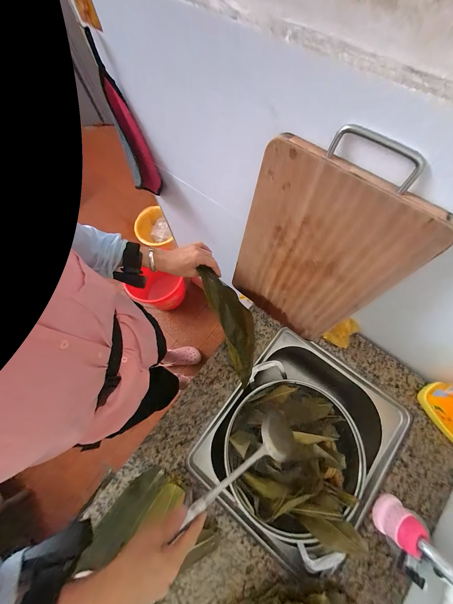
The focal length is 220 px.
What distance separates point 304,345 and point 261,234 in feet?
1.08

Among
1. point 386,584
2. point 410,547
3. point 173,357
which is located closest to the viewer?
point 410,547

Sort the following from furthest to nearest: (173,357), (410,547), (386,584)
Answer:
(173,357) → (386,584) → (410,547)

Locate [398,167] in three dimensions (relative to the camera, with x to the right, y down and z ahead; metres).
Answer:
(0.191, -0.149, 0.240)

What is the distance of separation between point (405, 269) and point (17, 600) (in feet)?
1.95

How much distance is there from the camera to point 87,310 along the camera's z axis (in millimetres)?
260

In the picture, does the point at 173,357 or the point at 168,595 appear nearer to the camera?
the point at 168,595

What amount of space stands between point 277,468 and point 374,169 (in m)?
0.63

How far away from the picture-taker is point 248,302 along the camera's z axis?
23.74 inches

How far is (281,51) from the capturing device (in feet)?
0.80

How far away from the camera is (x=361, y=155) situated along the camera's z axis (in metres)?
0.26

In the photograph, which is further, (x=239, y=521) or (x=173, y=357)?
(x=173, y=357)

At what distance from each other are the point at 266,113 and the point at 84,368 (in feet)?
1.61

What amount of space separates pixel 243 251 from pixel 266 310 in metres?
0.18

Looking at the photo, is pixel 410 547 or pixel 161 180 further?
pixel 161 180

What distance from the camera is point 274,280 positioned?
0.49m

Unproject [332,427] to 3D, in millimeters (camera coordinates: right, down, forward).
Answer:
(276, 328, 565)

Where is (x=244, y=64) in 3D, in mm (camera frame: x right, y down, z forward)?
(24, -325, 295)

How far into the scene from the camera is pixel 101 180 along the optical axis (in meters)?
1.53

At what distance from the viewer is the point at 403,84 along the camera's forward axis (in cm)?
19.4

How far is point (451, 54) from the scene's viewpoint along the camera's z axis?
173 millimetres

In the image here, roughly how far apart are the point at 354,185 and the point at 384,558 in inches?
27.24

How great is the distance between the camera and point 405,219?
25.4 cm
